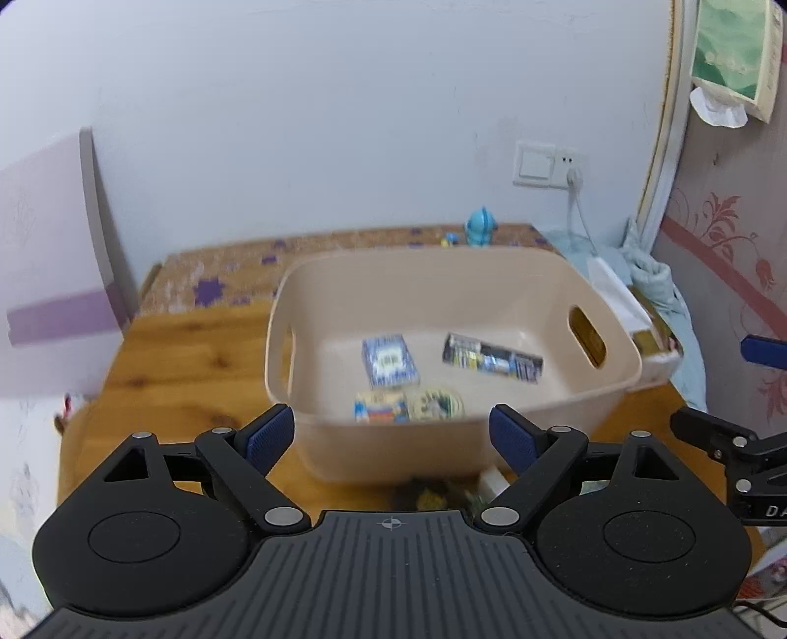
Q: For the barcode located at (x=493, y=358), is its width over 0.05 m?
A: No.
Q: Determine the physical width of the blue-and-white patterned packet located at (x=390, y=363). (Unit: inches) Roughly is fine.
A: I'd put it at 2 in.
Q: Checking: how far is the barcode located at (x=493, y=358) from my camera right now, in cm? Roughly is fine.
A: It's about 38 cm away.
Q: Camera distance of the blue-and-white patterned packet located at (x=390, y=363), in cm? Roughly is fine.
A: Close to 37 cm.
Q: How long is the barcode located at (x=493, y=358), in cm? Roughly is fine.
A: I'd put the barcode located at (x=493, y=358) at 11 cm.
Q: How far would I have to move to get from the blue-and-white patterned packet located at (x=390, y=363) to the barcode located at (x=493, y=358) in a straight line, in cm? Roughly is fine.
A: The distance is about 11 cm.
